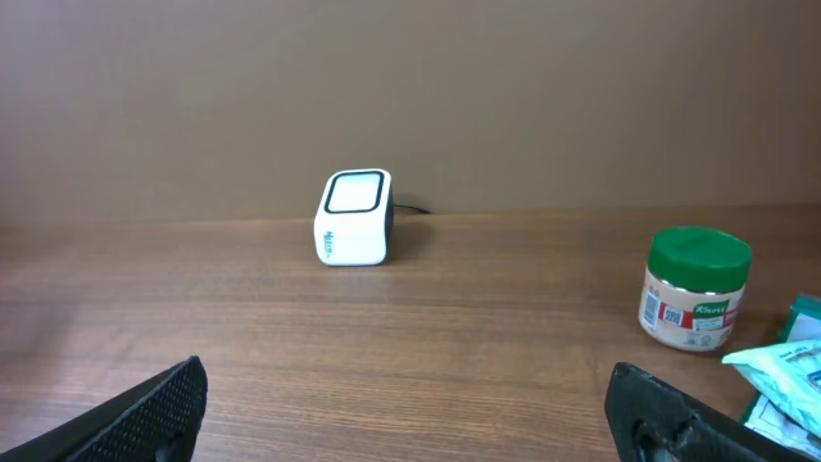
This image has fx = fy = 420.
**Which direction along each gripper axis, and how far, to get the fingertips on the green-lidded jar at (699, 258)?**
right 8.5 inches / down 3.0 inches / forward 7.9 inches

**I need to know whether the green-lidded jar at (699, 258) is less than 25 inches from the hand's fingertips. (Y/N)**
Y

